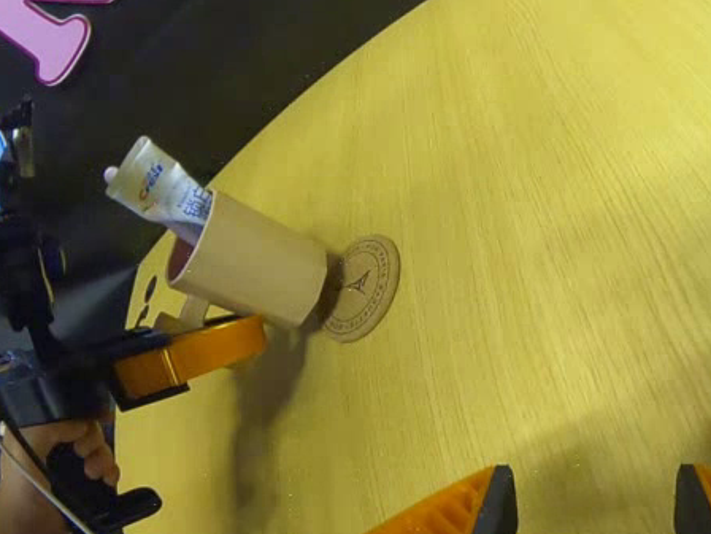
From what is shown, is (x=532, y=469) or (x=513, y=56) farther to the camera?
(x=513, y=56)

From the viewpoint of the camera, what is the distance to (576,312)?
0.240 meters

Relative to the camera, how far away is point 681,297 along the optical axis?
0.198 metres

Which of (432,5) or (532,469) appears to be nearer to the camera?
(532,469)

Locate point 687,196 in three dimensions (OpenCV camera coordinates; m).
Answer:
(0.165, -0.042, 0.216)

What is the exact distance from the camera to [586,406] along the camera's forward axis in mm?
215

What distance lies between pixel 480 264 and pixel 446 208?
0.067m

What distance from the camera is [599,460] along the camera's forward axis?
0.651ft

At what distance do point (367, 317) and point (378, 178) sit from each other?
0.147 m

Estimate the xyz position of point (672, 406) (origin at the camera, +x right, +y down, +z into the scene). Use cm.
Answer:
(13.1, 7.2, 18.2)

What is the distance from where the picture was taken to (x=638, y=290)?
21.8 cm

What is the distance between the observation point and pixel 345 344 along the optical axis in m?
0.377

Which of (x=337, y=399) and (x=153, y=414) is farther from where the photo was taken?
(x=153, y=414)

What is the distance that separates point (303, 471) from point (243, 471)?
10.1 centimetres

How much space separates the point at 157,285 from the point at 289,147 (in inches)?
15.35

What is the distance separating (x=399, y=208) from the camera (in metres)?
0.398

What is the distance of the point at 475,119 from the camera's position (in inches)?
14.96
